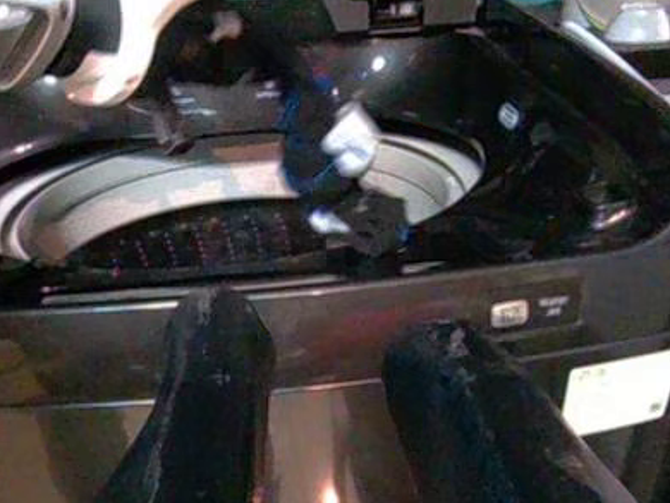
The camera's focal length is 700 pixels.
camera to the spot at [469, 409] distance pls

I'd say 7.6 centimetres.

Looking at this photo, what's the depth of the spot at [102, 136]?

The spot at [102, 136] sits about 69.9 centimetres away.

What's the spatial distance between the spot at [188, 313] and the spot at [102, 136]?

65.4 centimetres or so.

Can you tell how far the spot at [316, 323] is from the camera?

33.3 centimetres or so.

